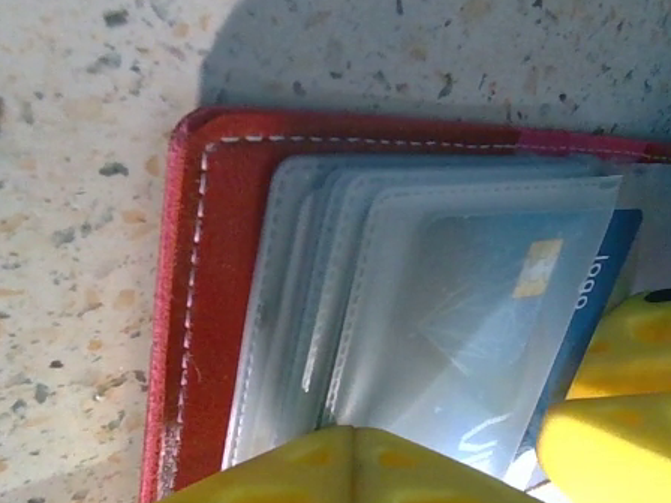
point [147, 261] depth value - 7 cm
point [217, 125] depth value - 6 cm
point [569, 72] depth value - 10 cm
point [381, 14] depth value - 7 cm
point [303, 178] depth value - 7 cm
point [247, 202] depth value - 7 cm
